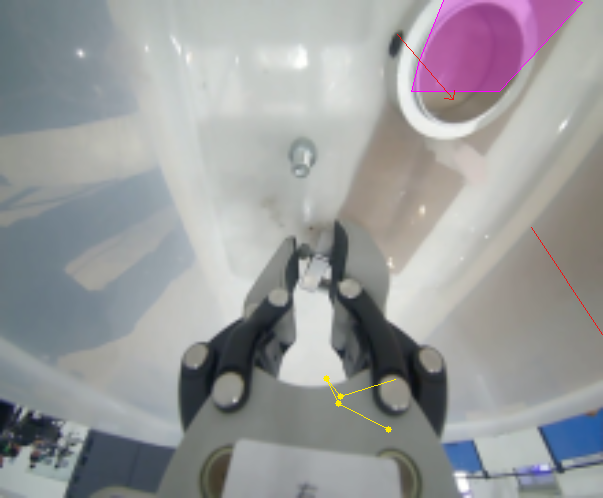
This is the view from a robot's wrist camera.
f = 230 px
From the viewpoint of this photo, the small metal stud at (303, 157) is 101 mm away.
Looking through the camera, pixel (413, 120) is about 94 mm away.
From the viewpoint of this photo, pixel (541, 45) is 82 mm away.
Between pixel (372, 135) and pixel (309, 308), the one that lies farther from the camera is pixel (309, 308).
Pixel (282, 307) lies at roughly 84 mm from the camera.
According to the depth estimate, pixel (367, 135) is 100 mm from the camera.
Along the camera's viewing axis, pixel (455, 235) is 150 mm out.
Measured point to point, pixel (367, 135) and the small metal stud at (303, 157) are 30 mm apart.
